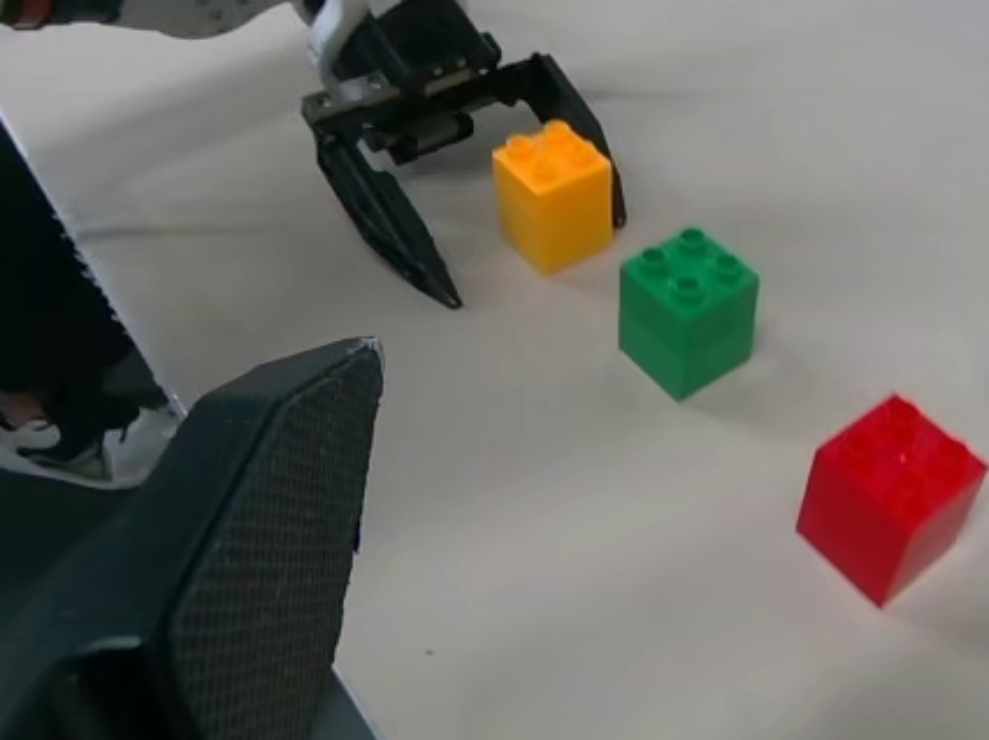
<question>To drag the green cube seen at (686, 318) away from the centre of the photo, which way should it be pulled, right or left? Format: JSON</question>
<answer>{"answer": "right"}</answer>
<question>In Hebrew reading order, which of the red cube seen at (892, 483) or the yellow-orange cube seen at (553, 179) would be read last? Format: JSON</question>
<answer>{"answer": "the yellow-orange cube"}</answer>
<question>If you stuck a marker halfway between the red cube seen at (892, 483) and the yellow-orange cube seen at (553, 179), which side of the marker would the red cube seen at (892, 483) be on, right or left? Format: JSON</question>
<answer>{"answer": "right"}</answer>
